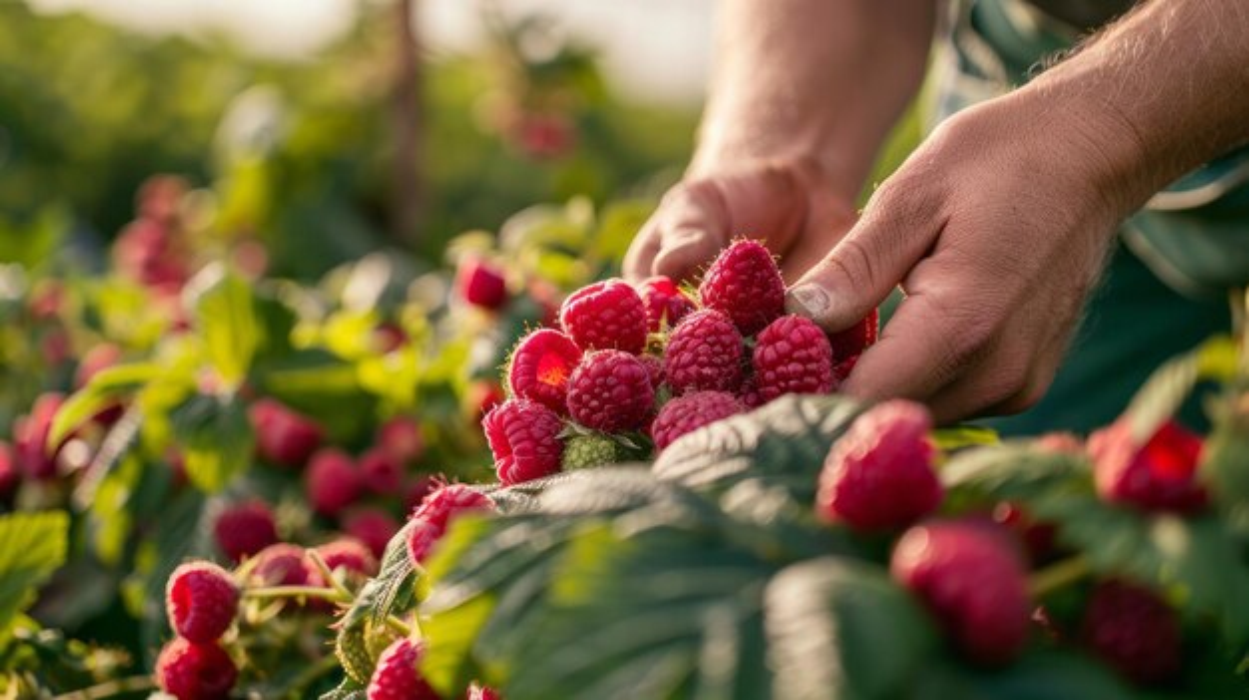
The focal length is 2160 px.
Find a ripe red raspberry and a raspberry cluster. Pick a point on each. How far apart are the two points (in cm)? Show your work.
Ripe red raspberry: at (968, 585), depth ≈ 32.7 cm
Raspberry cluster: at (659, 363), depth ≈ 45.0 cm
Difference in the image plane ≈ 5.6 cm
Depth difference = 45.0 - 32.7 = 12.3 cm
Total distance = √(difference in the image plane² + depth difference²) = √(5.6² + 12.3²) = 13.5 cm
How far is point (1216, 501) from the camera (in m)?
0.338
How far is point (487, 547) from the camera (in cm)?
35.5
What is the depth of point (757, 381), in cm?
43.9
